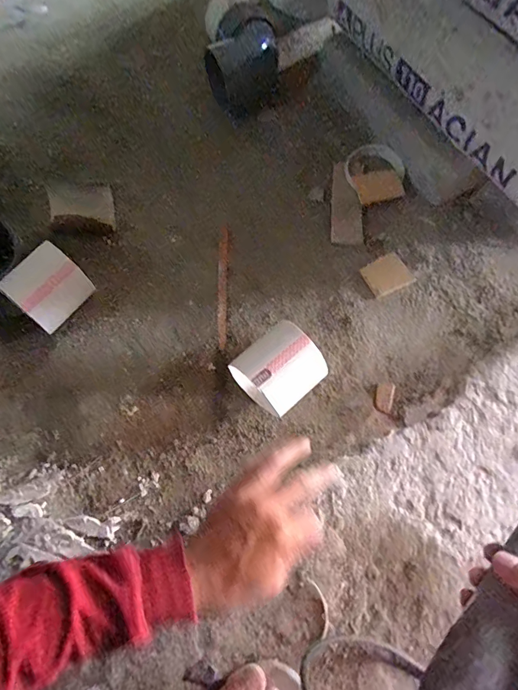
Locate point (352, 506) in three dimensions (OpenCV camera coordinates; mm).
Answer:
(105, 180, 463)

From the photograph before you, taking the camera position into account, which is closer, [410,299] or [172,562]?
[172,562]

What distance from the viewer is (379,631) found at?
426 millimetres

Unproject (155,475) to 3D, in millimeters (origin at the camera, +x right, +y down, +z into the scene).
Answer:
(-130, 163, 519)

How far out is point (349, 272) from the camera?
611 mm

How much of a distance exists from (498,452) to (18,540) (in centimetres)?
57.7

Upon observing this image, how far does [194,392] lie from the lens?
1.836 feet

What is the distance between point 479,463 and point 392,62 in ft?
1.875

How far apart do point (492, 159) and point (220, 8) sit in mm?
537

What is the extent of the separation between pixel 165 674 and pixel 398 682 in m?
0.231

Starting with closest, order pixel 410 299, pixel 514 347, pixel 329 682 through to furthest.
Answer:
pixel 329 682
pixel 514 347
pixel 410 299

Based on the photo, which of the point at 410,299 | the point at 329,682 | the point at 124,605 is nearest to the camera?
the point at 124,605

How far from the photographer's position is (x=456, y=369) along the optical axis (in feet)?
1.826

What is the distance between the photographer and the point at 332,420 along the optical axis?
53.4 centimetres

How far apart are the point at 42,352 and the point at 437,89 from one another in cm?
65.8

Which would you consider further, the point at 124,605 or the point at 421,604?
the point at 421,604

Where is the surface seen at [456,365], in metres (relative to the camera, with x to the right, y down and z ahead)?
(0.266, 0.028, 0.560)

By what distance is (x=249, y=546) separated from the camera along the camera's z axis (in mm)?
312

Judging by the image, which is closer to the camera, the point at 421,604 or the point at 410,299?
the point at 421,604

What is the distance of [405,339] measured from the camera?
0.579 m

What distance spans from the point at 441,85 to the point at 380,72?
125 millimetres

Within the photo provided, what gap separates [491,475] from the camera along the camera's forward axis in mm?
476

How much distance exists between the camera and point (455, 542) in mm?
452
